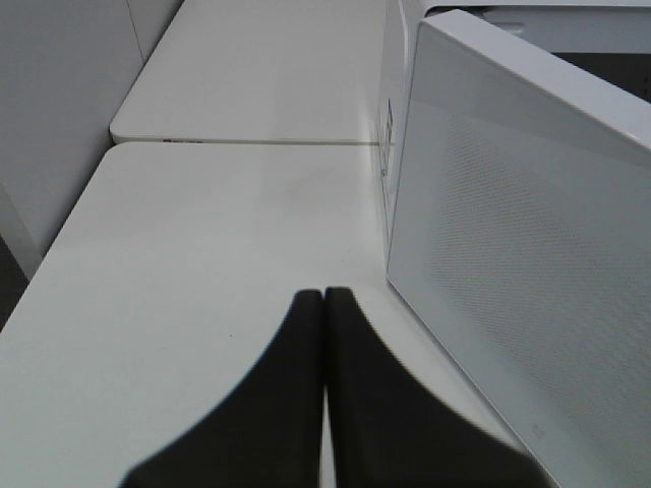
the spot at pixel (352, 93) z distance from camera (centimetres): 73
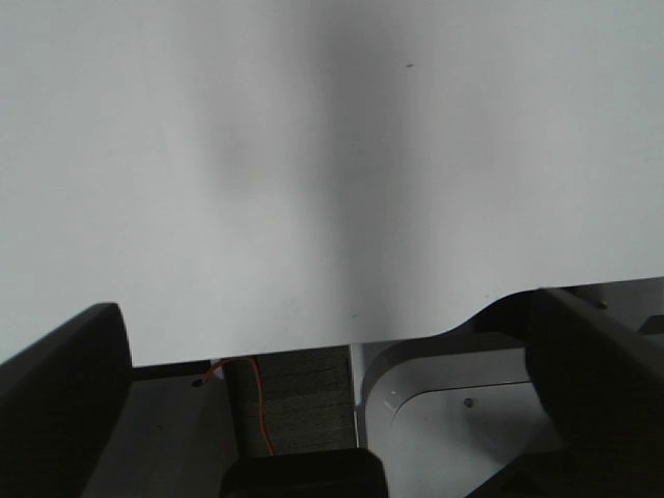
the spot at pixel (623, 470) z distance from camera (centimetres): 9
